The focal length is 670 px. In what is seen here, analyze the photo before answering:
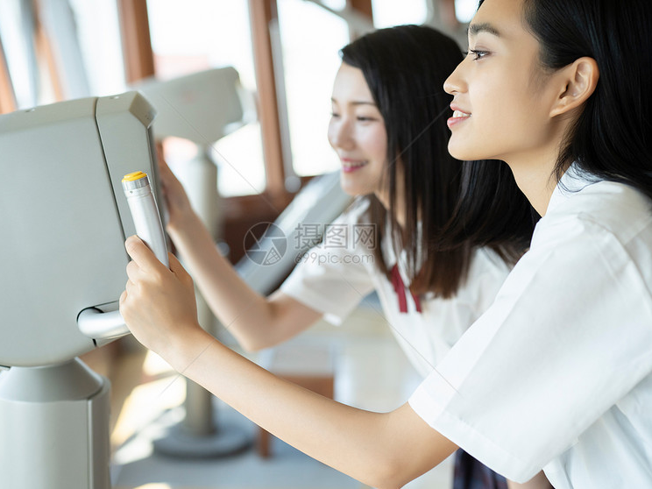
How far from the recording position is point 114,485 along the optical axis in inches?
62.1

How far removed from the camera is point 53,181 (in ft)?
2.09

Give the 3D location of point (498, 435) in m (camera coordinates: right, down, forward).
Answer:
(0.17, 0.18, 0.65)

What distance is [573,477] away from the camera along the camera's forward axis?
732 mm

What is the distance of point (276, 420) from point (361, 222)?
0.60 metres

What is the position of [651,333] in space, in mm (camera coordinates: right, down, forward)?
(300, 82, 624)

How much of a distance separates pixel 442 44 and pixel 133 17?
7.22 ft

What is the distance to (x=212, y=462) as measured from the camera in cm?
210

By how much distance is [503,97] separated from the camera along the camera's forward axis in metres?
0.74

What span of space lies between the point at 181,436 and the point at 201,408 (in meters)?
0.11

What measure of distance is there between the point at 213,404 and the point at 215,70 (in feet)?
3.73

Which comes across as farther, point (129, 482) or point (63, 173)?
point (129, 482)

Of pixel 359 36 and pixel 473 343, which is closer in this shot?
pixel 473 343

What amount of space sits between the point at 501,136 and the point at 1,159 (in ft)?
1.71

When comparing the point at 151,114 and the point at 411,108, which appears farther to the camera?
the point at 411,108

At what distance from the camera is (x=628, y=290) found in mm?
622

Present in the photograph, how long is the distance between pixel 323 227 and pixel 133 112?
452mm

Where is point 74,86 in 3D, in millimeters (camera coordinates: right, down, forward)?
(-935, -589, 2467)

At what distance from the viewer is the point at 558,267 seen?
62 centimetres

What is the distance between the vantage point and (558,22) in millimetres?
726

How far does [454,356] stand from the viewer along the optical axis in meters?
0.67

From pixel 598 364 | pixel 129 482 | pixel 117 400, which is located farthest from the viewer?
pixel 129 482

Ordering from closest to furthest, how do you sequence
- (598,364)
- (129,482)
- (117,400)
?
(598,364), (117,400), (129,482)
